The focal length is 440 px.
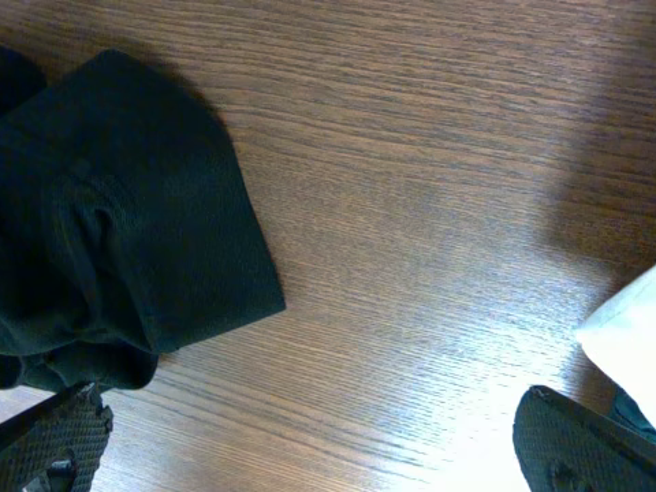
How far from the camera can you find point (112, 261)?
20.7 centimetres

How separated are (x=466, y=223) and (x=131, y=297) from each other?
0.163 meters

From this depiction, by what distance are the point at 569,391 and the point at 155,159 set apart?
8.80 inches

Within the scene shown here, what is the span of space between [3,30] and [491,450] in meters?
0.331

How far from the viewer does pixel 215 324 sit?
0.227m

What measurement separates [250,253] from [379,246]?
0.064 metres

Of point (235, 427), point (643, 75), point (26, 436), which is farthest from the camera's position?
point (235, 427)

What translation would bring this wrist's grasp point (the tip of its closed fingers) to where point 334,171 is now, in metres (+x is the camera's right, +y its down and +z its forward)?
(0.007, -0.069, 0.111)

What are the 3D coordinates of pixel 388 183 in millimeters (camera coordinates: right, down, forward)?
(27, -28, 202)

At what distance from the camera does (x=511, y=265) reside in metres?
0.203

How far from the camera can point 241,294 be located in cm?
22.4

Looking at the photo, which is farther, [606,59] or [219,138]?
[219,138]

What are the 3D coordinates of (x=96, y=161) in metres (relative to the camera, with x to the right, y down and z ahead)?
(-0.103, -0.037, 0.193)

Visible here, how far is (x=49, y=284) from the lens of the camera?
0.203 meters

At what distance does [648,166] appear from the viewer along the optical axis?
7.09 inches

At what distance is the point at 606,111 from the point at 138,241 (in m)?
0.206

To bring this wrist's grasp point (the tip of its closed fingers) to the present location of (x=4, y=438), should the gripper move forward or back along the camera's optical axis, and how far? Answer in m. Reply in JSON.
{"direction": "back", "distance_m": 0.030}

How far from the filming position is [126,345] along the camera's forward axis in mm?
240

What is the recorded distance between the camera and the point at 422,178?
0.199 metres

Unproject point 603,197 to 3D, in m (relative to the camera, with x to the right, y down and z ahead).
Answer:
(0.114, -0.020, 0.187)

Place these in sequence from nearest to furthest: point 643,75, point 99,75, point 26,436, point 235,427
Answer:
point 26,436 → point 643,75 → point 99,75 → point 235,427

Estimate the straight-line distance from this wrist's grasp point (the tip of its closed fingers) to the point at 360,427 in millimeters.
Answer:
167

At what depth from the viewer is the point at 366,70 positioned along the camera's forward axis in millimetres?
189

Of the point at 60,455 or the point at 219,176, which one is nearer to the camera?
the point at 60,455

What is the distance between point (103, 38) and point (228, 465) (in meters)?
0.252

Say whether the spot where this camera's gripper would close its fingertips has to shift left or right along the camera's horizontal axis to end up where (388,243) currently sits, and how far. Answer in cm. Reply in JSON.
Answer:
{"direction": "right", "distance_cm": 3.3}

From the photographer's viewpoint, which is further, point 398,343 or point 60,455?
point 398,343
